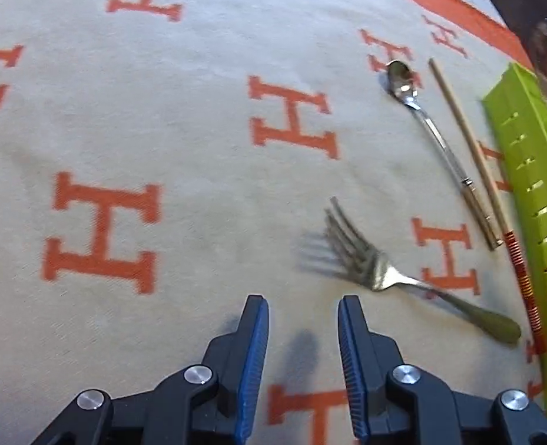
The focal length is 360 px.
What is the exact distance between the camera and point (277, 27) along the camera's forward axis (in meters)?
0.205

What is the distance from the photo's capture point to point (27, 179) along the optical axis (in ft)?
0.414

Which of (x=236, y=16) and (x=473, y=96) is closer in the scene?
(x=236, y=16)

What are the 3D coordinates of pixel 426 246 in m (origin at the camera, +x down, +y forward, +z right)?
(0.013, 0.183, 0.082)

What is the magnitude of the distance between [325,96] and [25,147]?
15.9cm

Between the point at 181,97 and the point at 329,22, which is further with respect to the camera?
the point at 329,22

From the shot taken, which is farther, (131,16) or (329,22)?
(329,22)

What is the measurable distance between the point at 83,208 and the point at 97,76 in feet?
0.226

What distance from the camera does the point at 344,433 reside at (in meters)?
0.133

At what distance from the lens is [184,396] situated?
0.244 feet

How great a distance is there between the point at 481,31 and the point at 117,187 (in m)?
0.421

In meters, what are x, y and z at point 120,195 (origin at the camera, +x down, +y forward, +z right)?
(-0.011, 0.139, -0.063)

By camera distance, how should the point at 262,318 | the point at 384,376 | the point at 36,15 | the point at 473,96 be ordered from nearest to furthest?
the point at 384,376, the point at 262,318, the point at 36,15, the point at 473,96

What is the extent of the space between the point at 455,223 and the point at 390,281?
0.067m

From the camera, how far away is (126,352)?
0.392 feet

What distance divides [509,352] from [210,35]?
10.29 inches

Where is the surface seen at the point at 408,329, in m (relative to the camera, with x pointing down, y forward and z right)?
(0.053, 0.161, 0.064)

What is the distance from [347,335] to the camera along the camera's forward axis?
93mm

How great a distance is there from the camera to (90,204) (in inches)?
5.25

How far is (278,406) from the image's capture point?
13.0 centimetres

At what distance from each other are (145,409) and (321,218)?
11.7 centimetres

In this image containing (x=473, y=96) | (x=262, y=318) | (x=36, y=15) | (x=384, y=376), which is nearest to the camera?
(x=384, y=376)

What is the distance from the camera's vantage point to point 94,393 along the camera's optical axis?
2.90 inches
